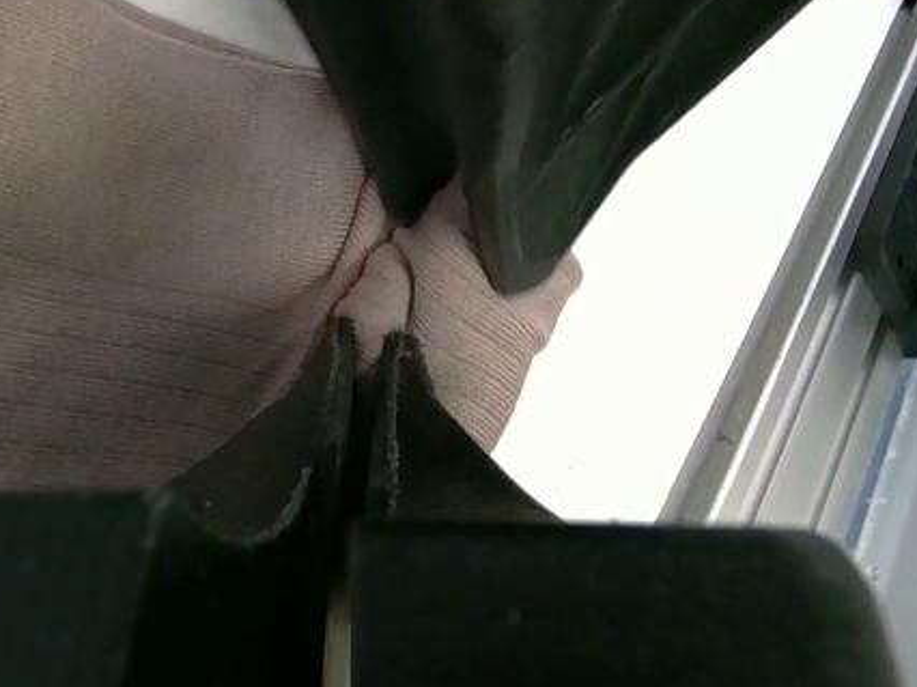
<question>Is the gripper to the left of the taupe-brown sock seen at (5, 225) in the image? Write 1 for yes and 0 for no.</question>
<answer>0</answer>
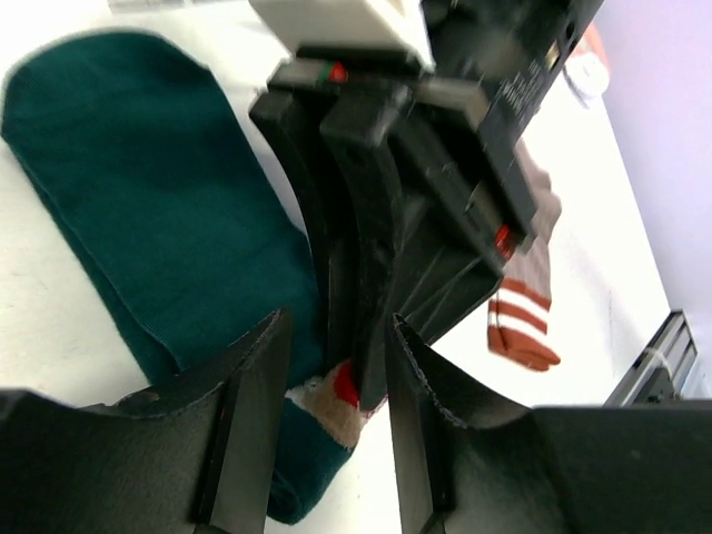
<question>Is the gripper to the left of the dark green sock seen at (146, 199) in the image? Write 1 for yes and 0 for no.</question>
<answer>0</answer>
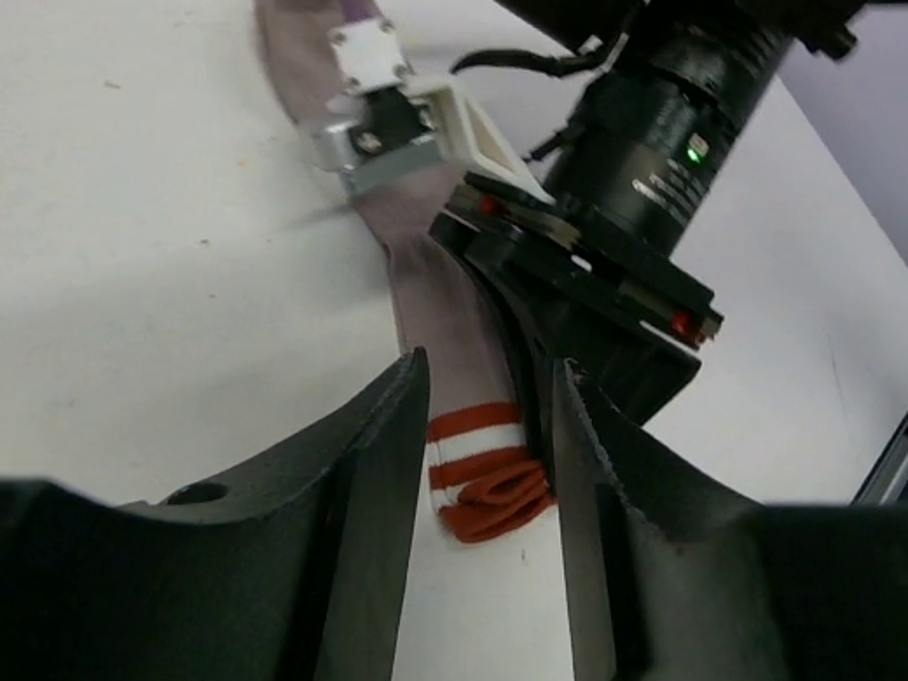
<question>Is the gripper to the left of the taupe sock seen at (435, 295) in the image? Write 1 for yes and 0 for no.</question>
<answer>0</answer>
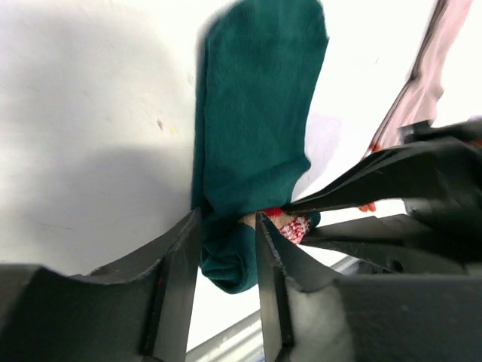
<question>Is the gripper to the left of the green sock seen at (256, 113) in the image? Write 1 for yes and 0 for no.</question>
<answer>1</answer>
